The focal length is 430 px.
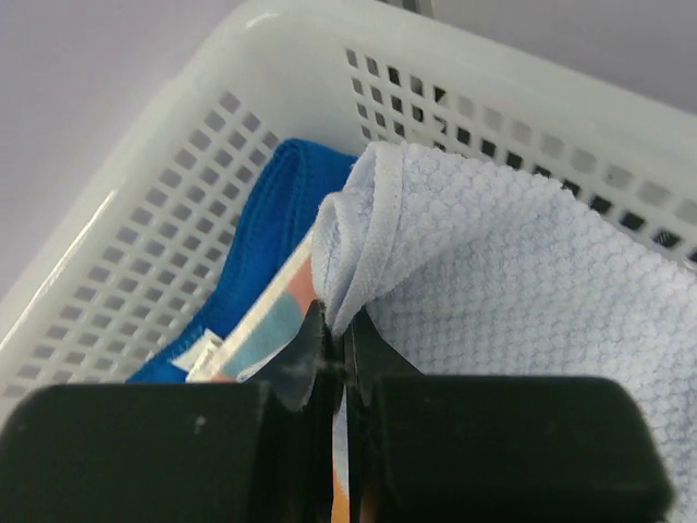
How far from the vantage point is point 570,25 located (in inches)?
6.89

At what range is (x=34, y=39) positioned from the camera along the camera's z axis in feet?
0.476

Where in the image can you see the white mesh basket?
[219, 65]

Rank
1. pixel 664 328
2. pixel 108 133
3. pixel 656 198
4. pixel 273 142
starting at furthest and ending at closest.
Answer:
pixel 273 142 → pixel 108 133 → pixel 664 328 → pixel 656 198

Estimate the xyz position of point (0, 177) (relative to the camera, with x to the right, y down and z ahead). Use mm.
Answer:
(-132, -33, 160)

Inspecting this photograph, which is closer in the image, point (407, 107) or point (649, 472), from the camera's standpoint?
point (649, 472)

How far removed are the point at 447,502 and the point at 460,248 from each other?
0.122m

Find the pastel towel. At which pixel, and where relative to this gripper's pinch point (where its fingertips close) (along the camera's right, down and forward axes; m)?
(266, 327), offset (-0.033, 0.010, 0.038)

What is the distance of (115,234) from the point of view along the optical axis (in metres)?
0.180

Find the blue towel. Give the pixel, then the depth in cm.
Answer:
(273,218), 21.3 cm

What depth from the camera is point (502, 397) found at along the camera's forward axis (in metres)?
0.033

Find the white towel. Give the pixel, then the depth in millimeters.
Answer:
[512,283], 147 millimeters

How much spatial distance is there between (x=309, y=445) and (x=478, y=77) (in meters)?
0.125

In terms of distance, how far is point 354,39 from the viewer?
16.3cm

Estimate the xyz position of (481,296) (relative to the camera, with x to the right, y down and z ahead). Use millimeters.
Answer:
(46, 12, 149)

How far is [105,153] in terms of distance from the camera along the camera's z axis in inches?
7.26

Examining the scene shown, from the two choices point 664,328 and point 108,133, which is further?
point 108,133

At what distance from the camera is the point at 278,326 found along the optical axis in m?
0.188

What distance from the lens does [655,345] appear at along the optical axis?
14.7 cm

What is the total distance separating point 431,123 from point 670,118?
7.5cm

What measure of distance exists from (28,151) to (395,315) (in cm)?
15.3
